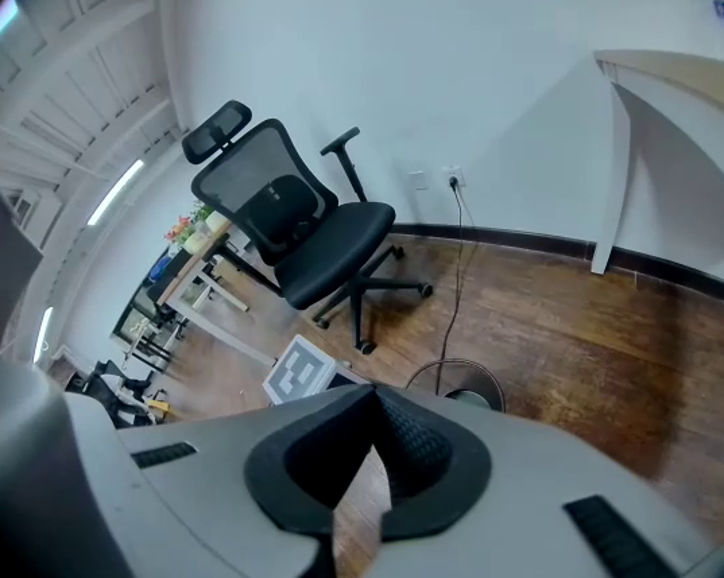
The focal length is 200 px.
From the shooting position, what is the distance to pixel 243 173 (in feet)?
2.594

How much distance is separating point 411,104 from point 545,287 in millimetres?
883

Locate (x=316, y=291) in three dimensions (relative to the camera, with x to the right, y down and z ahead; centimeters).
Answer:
(-14.8, 0.9, 65.0)

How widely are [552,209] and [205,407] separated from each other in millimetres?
2487

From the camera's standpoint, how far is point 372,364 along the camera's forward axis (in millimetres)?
853

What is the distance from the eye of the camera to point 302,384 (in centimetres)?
16.1

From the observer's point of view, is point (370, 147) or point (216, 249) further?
point (370, 147)

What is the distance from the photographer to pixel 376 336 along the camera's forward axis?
94.1 centimetres

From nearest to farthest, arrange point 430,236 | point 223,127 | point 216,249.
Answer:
1. point 216,249
2. point 223,127
3. point 430,236

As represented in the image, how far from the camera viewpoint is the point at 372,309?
1.060 metres

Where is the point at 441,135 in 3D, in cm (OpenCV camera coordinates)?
(29.9, -59.7, 63.7)

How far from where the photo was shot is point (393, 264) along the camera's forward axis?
3.927 ft

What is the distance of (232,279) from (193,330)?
1.006 meters

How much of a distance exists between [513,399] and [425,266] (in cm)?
74.2

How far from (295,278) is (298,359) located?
0.604 meters

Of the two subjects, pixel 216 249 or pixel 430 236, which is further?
pixel 430 236

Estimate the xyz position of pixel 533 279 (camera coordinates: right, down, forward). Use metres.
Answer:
(0.695, -0.038, 0.666)

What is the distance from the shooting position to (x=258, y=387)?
1.131 meters

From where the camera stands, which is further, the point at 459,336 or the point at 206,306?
the point at 206,306

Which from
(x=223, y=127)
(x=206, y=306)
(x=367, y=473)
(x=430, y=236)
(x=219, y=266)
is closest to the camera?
(x=367, y=473)

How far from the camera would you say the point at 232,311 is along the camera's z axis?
2.156 meters

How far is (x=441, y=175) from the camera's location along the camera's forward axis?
79.2 centimetres

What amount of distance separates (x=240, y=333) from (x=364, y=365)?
1.401m
